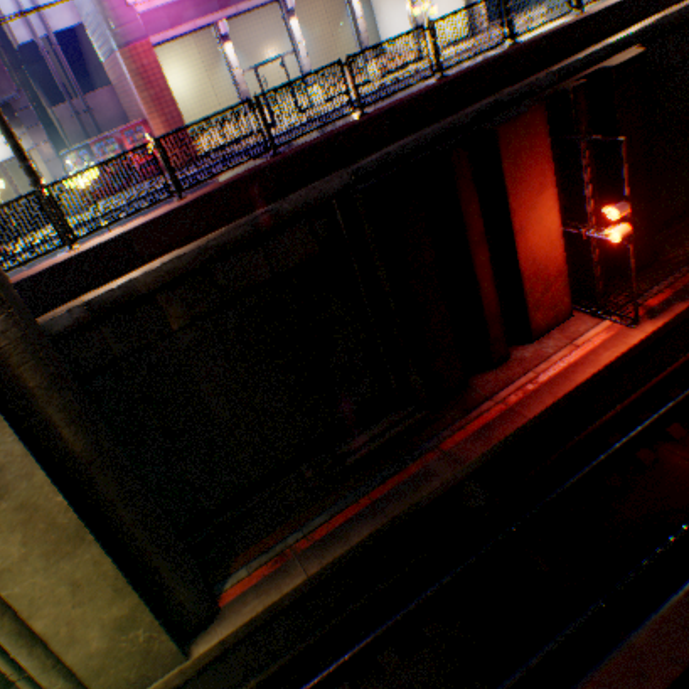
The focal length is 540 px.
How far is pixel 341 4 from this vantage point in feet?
90.7

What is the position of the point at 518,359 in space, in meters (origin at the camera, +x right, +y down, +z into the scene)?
(4.50, 0.31, 14.73)

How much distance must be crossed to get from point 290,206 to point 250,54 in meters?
19.9

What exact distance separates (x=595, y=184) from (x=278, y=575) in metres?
12.1

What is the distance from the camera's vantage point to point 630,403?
14.1 meters

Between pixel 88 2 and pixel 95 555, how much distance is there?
18.6m

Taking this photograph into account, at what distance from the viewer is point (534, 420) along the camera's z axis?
13086mm

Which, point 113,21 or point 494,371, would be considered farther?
point 113,21

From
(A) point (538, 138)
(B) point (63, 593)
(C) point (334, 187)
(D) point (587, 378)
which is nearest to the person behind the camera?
(B) point (63, 593)

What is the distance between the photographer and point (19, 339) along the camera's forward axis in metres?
7.35

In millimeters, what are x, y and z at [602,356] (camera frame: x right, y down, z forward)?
(6253, 201, 13904)

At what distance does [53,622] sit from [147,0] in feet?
59.9

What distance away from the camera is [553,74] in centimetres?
1307

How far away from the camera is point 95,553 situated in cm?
869

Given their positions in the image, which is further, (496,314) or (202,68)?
(202,68)

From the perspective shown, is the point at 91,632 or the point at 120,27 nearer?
the point at 91,632

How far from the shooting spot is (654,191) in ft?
55.1

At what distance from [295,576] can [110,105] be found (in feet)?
67.5

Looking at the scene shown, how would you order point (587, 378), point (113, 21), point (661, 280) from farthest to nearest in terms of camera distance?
point (113, 21) > point (661, 280) > point (587, 378)

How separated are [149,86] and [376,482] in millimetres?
15576

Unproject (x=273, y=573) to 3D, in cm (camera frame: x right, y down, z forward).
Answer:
(-151, 465, 1145)

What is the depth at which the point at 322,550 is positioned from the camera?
11587mm

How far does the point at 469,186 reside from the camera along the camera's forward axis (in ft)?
39.9
